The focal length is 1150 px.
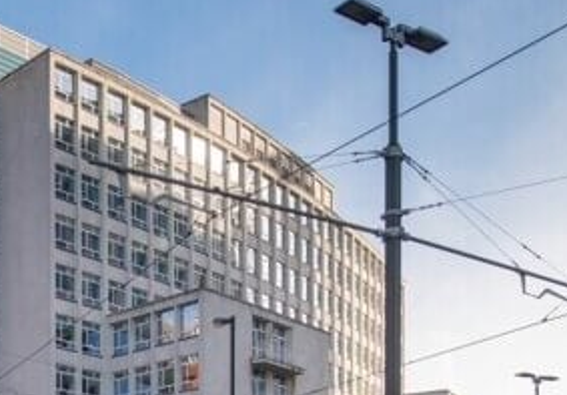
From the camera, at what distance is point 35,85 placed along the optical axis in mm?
74269

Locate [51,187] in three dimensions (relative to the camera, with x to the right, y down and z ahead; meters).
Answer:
(-14.68, -0.69, 72.12)

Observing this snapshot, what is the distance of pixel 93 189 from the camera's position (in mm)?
75812

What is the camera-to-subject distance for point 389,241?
730 inches

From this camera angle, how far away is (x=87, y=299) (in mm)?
73876

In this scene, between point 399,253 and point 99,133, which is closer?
point 399,253

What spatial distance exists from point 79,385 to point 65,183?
42.8ft

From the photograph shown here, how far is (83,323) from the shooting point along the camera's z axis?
73337 mm

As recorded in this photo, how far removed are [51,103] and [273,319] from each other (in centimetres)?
1978

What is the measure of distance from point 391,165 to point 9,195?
59.4 m

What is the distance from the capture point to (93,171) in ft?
248

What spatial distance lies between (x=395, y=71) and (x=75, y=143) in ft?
189

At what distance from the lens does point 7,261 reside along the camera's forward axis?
7383cm

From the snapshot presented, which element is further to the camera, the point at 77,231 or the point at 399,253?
the point at 77,231

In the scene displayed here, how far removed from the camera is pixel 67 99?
246 ft

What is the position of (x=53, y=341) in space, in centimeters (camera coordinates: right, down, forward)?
(-1429, 891, 7021)

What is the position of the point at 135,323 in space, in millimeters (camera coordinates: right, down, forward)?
(-9540, 8097, 73466)

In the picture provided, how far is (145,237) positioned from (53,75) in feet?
42.7

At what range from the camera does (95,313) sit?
74712 millimetres

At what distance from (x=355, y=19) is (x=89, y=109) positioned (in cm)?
6024
